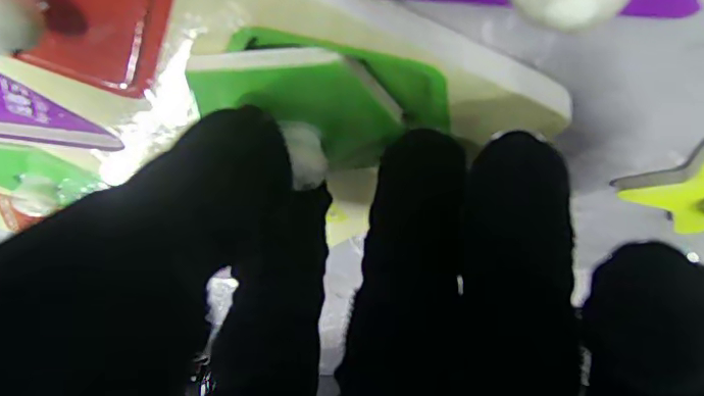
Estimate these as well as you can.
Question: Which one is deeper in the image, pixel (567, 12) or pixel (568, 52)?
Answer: pixel (568, 52)

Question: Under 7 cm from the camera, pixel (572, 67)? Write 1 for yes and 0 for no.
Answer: 0

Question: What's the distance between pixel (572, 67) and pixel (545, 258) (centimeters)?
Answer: 3.1

